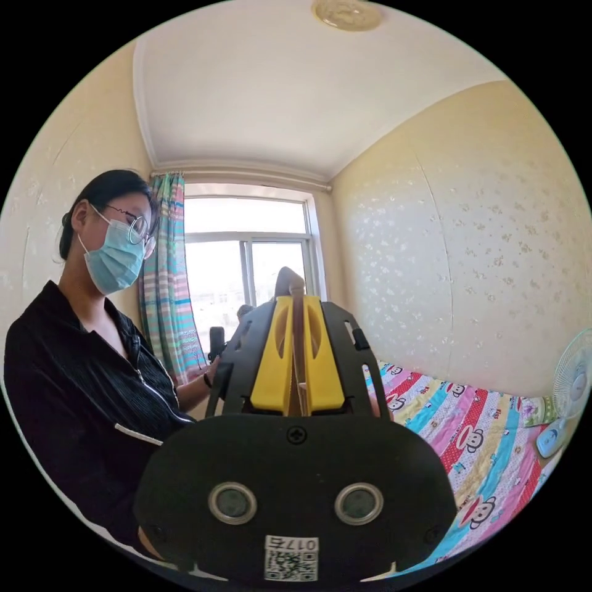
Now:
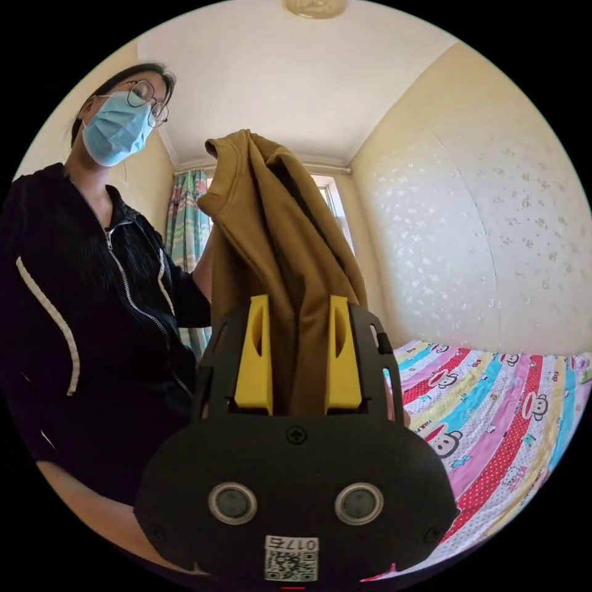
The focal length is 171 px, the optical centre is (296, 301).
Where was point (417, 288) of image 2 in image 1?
[379, 314]
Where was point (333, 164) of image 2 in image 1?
[315, 180]
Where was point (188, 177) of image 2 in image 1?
[165, 182]
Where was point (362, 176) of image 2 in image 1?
[342, 197]
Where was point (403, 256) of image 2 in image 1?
[369, 283]
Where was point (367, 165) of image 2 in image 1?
[349, 187]
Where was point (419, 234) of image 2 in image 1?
[387, 267]
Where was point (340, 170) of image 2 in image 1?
[320, 187]
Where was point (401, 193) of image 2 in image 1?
[377, 223]
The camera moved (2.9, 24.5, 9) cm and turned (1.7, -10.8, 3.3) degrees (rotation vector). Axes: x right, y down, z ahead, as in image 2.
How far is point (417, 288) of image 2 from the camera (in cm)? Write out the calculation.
In image 1: (379, 314)
Lens distortion: too large to triangulate
Estimated depth ≈ 136.6 cm
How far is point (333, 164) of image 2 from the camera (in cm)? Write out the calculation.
In image 1: (315, 180)
Lens distortion: too large to triangulate
Estimated depth ≈ 182.4 cm
